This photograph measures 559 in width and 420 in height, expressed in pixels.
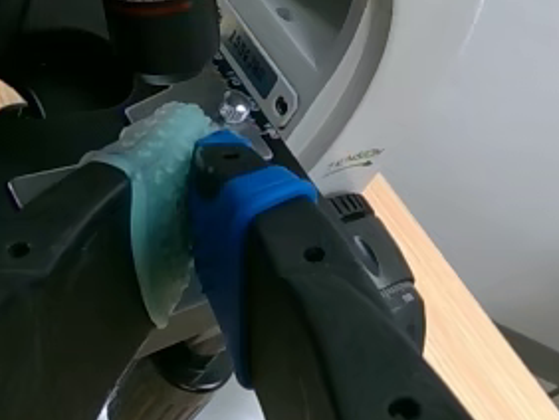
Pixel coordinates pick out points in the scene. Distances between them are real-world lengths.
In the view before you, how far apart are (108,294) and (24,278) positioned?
0.91 inches

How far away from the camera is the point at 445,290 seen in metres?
0.500

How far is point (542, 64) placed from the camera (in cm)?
112.4

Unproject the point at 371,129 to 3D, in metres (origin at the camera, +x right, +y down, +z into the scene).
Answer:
(0.028, -0.025, 0.236)

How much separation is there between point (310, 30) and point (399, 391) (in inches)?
6.48

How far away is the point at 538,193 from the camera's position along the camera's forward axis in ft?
4.200

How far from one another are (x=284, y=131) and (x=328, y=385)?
16.4 centimetres

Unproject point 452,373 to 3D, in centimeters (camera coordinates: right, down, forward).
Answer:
(9.9, 9.3, 45.6)

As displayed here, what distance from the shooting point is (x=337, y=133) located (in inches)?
9.09

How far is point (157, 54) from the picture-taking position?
0.154m

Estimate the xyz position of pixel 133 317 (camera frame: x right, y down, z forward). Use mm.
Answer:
(-22, 16, 121)

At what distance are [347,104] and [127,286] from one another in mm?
122

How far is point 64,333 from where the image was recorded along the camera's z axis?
94mm

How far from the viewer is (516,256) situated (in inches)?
54.26

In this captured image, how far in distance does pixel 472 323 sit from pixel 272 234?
419 mm

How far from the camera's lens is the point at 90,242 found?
0.322 ft

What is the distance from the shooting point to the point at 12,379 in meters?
0.082
